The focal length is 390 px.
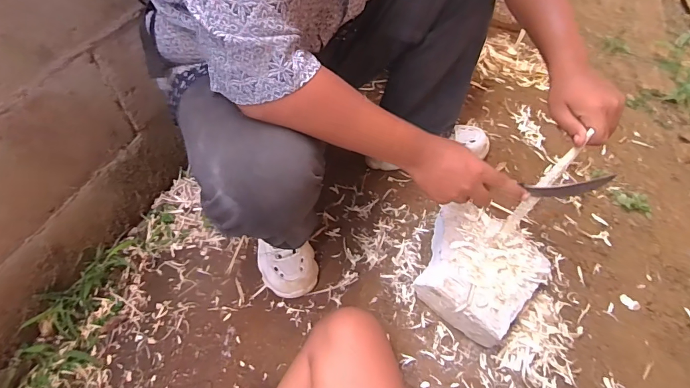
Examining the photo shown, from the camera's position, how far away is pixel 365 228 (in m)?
0.857

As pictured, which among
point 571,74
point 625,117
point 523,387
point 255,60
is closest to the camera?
point 255,60

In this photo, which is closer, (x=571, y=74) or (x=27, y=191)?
(x=571, y=74)

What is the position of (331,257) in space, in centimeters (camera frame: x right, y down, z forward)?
(-2.9, 13.5, 83.4)

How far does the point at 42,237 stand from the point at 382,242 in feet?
2.066

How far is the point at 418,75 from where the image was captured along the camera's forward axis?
0.731m

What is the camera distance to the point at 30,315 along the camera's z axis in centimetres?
72.5

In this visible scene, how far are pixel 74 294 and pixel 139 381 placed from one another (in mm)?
220

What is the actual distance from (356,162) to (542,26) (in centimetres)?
52.4

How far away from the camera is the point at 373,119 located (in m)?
0.494

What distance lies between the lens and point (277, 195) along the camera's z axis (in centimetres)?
42.9

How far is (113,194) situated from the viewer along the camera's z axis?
0.813 metres

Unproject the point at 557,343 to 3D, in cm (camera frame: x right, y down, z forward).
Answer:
(37.5, 26.3, 68.9)

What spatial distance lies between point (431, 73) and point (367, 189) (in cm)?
31.8

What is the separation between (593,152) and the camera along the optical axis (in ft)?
3.505

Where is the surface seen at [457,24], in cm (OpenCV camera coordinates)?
(19.0, -28.7, 66.0)

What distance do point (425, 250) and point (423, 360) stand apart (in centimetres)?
21.5

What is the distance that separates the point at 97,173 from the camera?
760 mm

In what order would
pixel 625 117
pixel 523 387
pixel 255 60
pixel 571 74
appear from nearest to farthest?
pixel 255 60 < pixel 571 74 < pixel 523 387 < pixel 625 117

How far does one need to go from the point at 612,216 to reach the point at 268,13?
2.998 ft

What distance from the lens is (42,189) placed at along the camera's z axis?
0.666 m

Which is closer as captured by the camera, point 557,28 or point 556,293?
point 557,28

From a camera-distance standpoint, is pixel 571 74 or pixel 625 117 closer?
pixel 571 74
